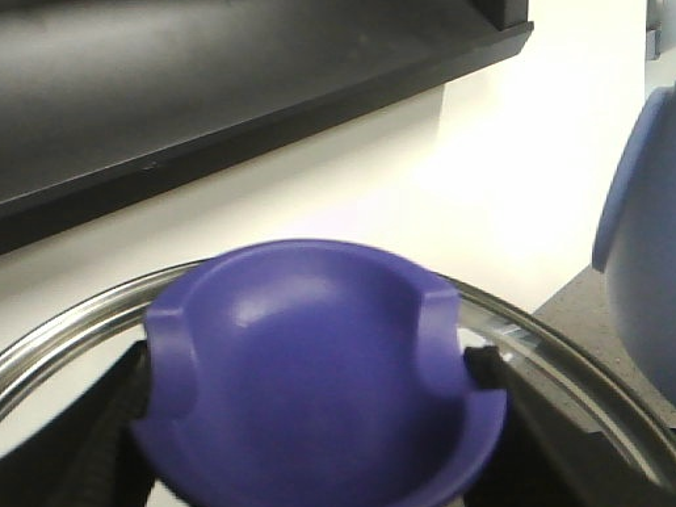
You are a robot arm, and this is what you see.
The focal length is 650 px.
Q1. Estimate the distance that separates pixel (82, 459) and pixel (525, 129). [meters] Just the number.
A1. 0.60

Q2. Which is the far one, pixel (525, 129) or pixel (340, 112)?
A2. pixel (525, 129)

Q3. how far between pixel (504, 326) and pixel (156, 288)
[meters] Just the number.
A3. 0.09

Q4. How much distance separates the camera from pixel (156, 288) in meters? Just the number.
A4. 0.17

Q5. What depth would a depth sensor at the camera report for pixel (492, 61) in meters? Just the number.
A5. 0.45

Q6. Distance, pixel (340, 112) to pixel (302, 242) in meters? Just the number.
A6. 0.25

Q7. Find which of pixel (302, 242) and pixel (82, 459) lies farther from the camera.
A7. pixel (302, 242)

